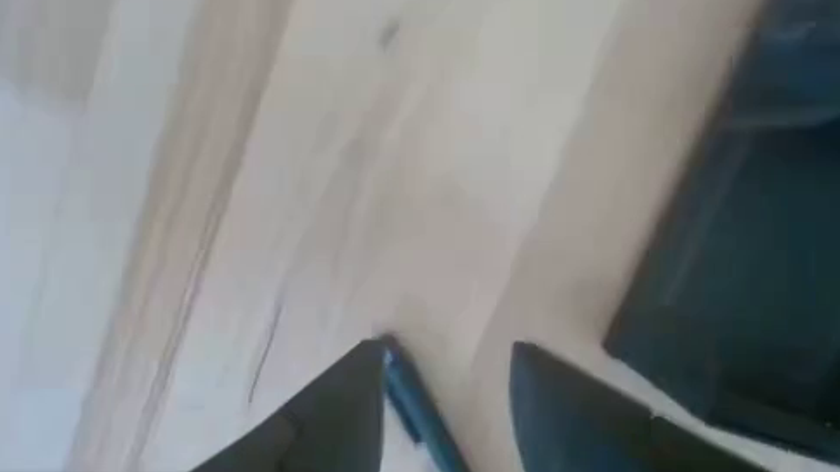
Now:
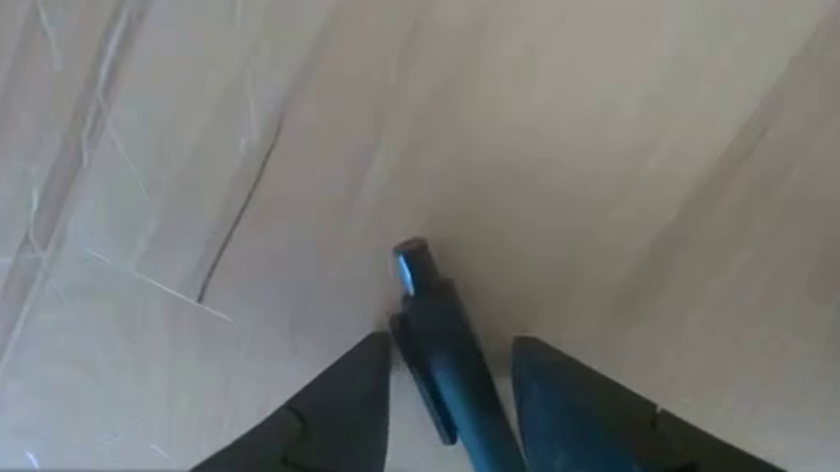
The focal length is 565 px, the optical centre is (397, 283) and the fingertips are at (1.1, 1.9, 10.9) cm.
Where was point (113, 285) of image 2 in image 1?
[201, 402]
